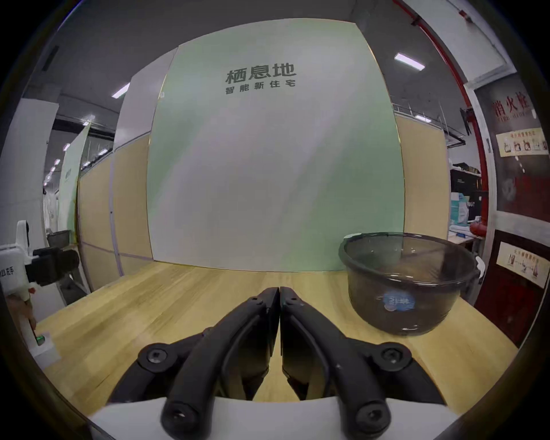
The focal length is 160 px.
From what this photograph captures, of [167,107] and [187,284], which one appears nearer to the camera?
[187,284]

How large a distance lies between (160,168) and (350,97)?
0.87m

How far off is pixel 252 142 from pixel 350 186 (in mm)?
389

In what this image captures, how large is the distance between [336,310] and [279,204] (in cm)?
38.0

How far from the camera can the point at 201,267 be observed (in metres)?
0.63

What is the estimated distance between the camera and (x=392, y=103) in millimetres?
463

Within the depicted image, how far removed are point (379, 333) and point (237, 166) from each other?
64.9cm

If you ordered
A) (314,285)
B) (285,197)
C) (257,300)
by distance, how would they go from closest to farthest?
(257,300) → (314,285) → (285,197)

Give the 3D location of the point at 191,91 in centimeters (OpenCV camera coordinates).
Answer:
(-39.4, -61.3, 54.5)

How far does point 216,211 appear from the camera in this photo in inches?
23.32

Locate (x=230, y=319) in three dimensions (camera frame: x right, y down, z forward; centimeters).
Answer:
(-2.1, 4.8, 6.7)

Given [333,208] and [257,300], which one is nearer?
[257,300]

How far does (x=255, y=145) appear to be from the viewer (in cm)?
55.0

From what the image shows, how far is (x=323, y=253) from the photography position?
566mm

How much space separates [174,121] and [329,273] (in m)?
0.93

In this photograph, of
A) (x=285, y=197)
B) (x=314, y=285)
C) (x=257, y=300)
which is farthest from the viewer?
(x=285, y=197)

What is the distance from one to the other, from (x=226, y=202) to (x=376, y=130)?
647mm

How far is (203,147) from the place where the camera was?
1.869ft

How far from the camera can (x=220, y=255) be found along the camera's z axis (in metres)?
0.61

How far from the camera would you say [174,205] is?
1.998 feet

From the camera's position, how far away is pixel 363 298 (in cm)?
28.7

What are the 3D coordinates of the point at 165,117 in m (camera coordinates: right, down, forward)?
(-0.532, -0.499, 0.571)
